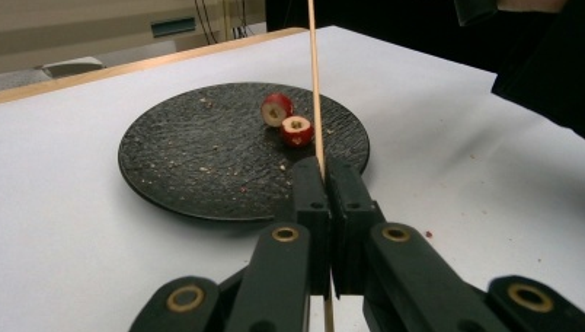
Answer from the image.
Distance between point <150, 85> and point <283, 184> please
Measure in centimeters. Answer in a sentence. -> That's roughly 25.3 centimeters.
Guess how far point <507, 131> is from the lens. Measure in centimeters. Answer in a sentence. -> Its depth is about 34.0 centimeters.
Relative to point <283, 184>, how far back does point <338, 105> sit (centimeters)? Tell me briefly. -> 8.2 centimeters farther.
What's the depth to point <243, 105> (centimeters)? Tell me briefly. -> Somewhere near 33.4 centimeters.
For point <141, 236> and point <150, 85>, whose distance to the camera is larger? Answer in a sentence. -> Point <150, 85> is further away.
